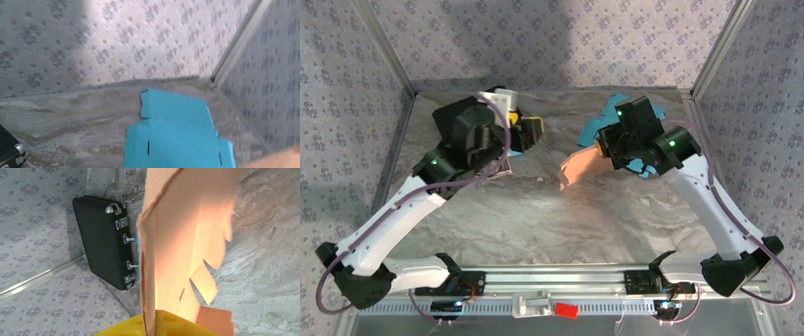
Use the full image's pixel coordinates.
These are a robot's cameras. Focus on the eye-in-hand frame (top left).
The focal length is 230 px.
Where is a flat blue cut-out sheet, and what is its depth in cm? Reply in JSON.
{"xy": [176, 149], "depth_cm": 57.8}
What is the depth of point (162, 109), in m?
0.661
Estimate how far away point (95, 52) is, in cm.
60.7
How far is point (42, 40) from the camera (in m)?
0.520
